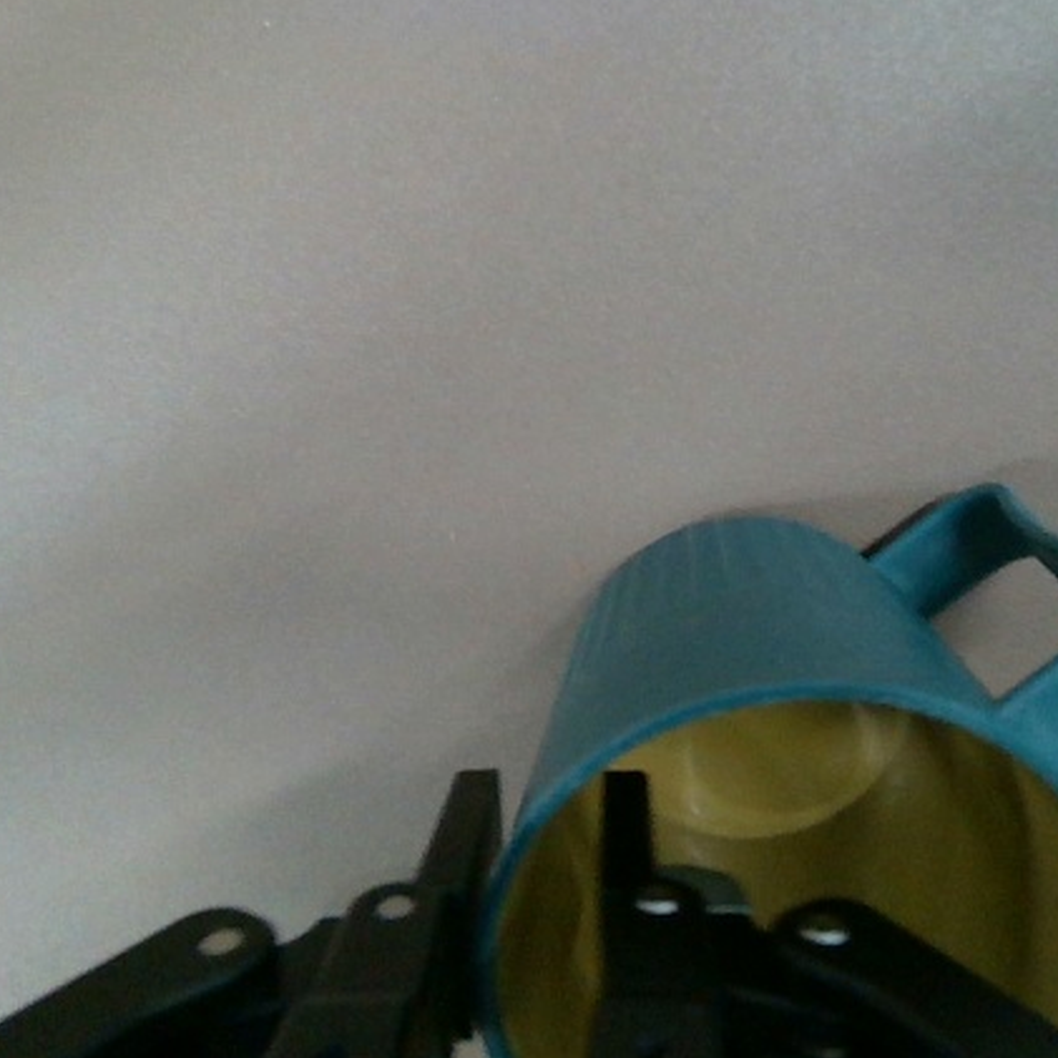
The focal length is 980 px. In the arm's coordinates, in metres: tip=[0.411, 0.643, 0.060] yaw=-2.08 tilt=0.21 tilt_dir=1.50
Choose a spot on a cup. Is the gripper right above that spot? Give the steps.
Cup: pixel (812, 815)
Spot straight below the gripper: (552, 820)
Offset right in the picture ≈ 0.044 m
Offset up in the picture ≈ -0.015 m
Picture right, in the arm's axes = (cos(yaw), sin(yaw)) = (cos(-2.08), sin(-2.08)) = (-0.487, -0.873)
Picture up, in the arm's axes = (-sin(yaw), cos(yaw)) = (0.873, -0.487)
Move = offset right × picture right + offset up × picture up = 0.044 × (-0.487, -0.873) + (-0.015) × (0.873, -0.487) = (-0.035, -0.031) m
Target = tip + move = (0.411, 0.643) + (-0.035, -0.031) = (0.376, 0.612) m
Distance to move = √((-0.035)² + (-0.031)²) = 0.047 m
Lined up (within 0.02 m)? 0.047 ≥ 0.02, so no
